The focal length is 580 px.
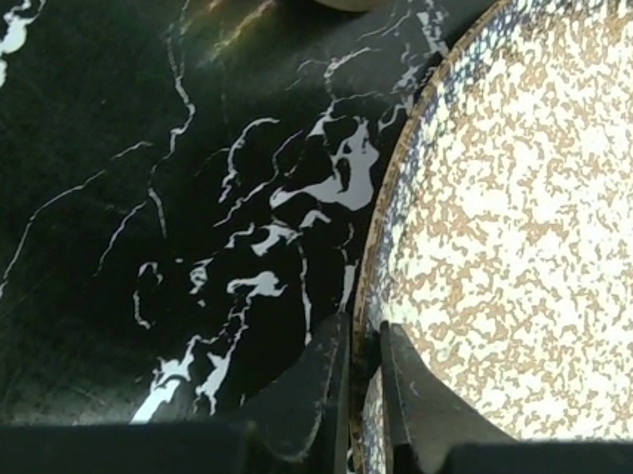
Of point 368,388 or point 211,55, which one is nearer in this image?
point 368,388

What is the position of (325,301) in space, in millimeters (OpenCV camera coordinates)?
(4, 27, 242)

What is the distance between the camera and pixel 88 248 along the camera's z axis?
19.7 centimetres

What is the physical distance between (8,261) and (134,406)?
0.062m

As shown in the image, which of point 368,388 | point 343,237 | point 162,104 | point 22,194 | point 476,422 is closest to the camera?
point 476,422

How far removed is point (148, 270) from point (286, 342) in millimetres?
61

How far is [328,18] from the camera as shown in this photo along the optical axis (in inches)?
9.63

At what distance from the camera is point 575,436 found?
0.193 metres

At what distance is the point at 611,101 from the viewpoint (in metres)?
0.196

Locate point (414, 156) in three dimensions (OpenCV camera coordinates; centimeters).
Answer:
(2.6, -2.1, 15.1)

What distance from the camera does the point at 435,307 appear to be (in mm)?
164

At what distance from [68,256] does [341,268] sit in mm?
104

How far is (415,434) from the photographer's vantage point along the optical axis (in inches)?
3.11

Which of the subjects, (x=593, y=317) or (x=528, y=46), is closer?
(x=528, y=46)

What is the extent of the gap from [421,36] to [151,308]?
0.565ft

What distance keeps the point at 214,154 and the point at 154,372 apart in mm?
81

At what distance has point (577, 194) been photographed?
7.51 inches

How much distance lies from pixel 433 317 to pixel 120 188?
0.113 m

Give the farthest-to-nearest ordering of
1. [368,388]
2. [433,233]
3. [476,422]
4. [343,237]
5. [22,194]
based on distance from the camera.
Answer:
[343,237], [22,194], [433,233], [368,388], [476,422]

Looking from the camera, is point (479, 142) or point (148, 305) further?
point (148, 305)

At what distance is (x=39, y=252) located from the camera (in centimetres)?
19.0

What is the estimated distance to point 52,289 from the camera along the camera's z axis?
19.1 cm

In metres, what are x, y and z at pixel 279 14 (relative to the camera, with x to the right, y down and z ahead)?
(-0.014, -0.088, 0.233)
